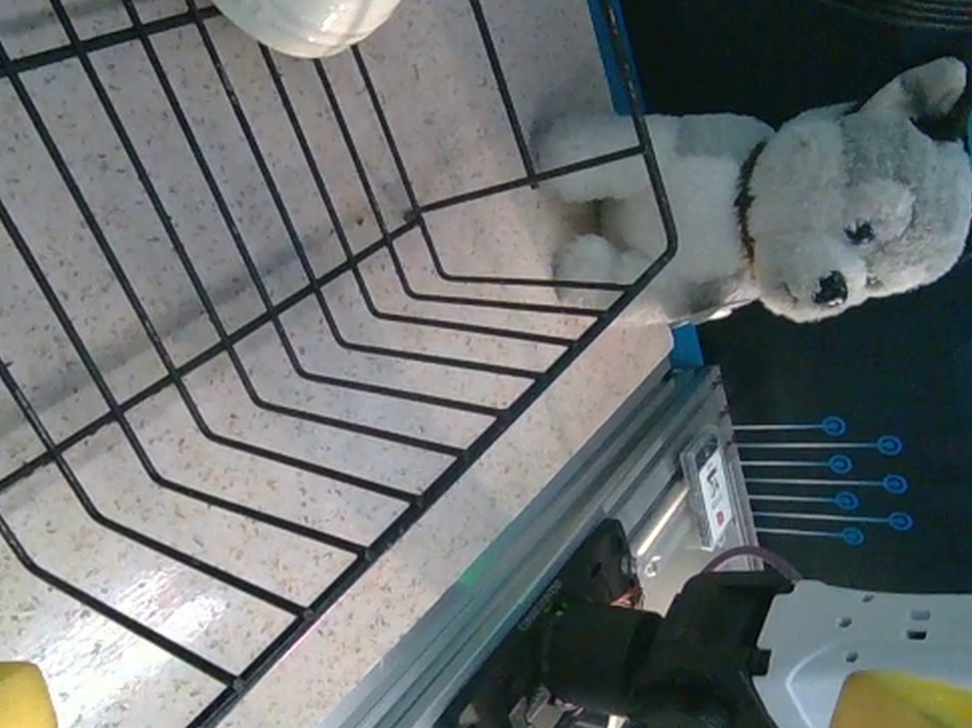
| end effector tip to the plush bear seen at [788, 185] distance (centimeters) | 39 |
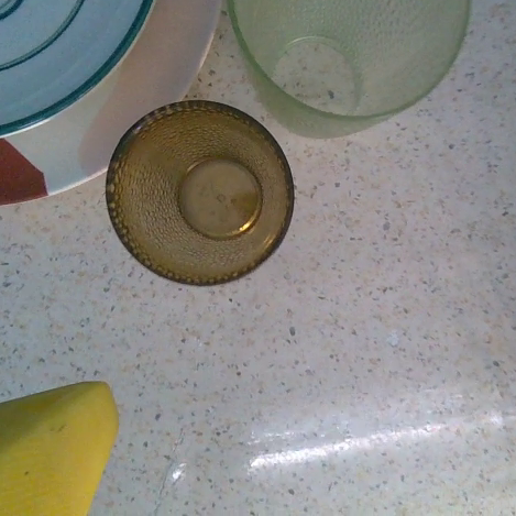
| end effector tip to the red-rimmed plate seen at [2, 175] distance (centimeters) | 21 |
